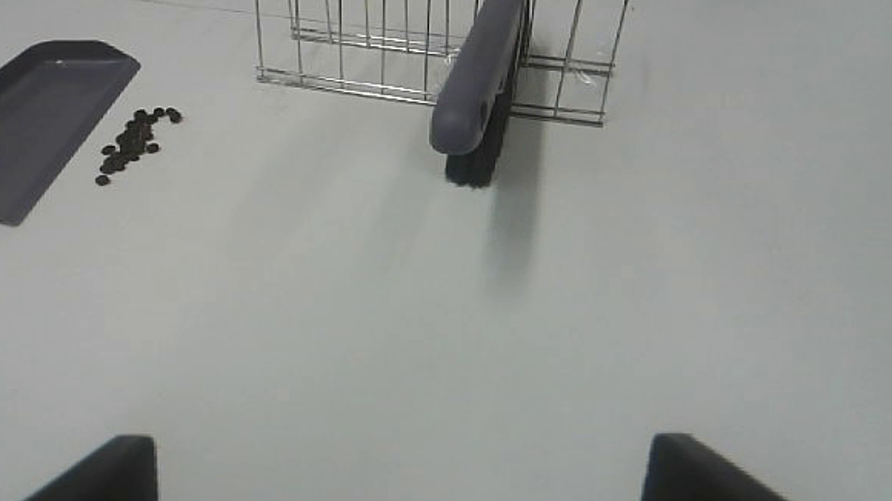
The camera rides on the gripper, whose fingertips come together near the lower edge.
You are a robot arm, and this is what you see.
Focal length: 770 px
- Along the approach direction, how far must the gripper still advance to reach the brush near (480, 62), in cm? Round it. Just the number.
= 36
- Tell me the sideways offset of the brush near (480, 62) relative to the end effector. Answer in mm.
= 53 to the right
